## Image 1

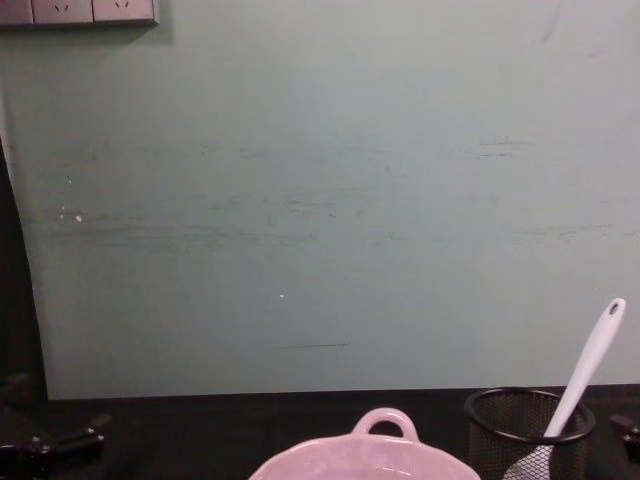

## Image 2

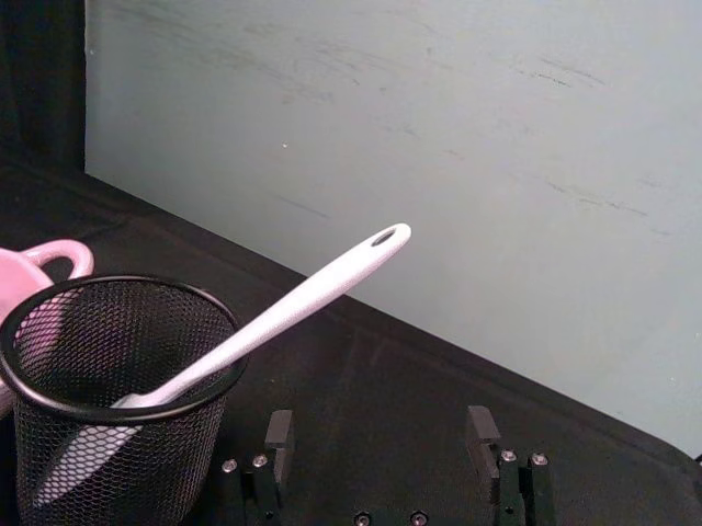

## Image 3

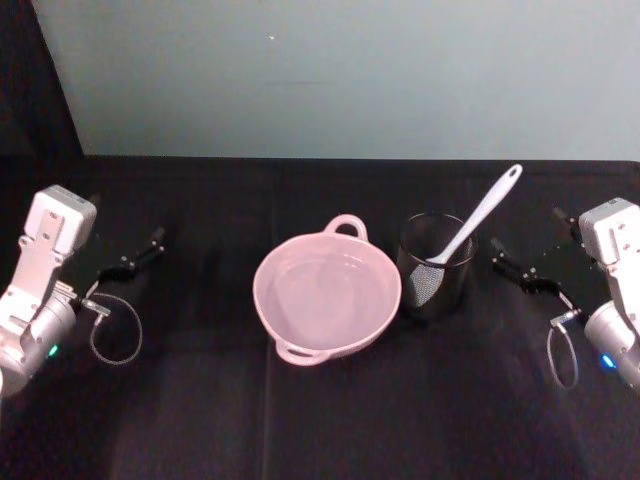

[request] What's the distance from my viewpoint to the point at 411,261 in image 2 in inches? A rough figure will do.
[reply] About 29 inches.
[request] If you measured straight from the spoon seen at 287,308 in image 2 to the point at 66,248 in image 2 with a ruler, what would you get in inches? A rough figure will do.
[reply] About 7 inches.
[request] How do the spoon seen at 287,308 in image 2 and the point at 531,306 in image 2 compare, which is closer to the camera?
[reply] The spoon seen at 287,308 in image 2.
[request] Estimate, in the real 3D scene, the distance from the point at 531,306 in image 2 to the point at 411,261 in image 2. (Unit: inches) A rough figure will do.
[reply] About 8 inches.
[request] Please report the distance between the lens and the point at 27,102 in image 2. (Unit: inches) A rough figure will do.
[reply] About 30 inches.
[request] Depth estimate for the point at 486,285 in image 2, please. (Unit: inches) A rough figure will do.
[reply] About 28 inches.
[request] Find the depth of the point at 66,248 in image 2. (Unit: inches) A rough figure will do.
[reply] About 10 inches.
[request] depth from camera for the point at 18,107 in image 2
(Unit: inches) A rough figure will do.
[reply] About 30 inches.
